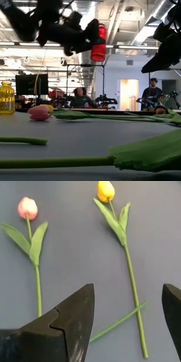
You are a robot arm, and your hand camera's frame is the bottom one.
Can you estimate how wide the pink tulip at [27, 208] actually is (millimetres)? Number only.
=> 36
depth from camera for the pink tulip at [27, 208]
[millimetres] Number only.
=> 334
